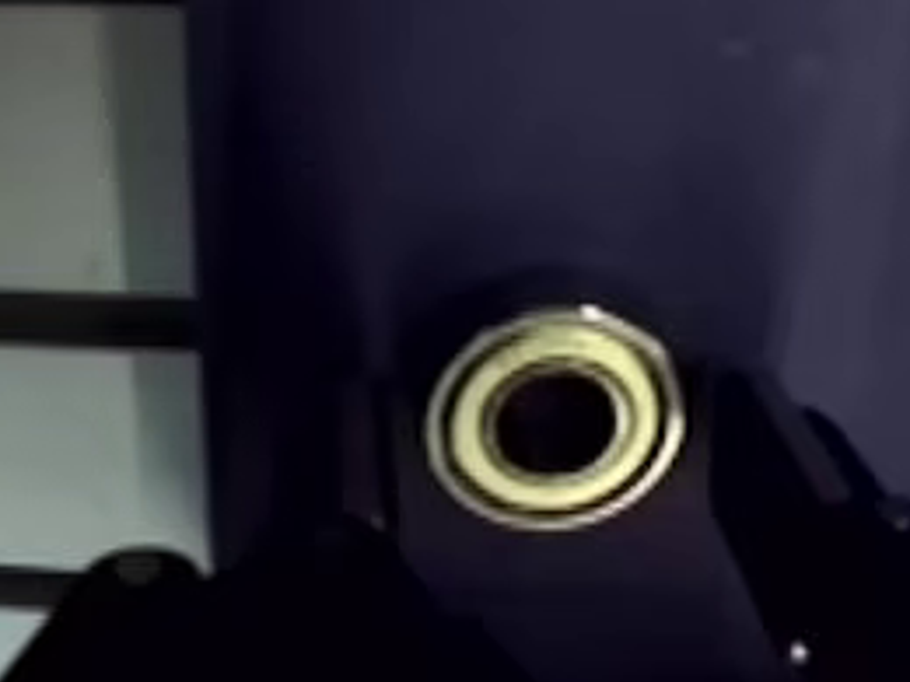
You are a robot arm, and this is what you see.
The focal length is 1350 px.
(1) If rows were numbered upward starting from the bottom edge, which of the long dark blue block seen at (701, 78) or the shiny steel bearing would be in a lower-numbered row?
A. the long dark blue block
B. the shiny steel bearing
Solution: B. the shiny steel bearing
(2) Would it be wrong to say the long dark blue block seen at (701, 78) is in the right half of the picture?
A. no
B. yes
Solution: A. no
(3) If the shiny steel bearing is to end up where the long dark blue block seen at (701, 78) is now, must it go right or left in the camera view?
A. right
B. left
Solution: A. right
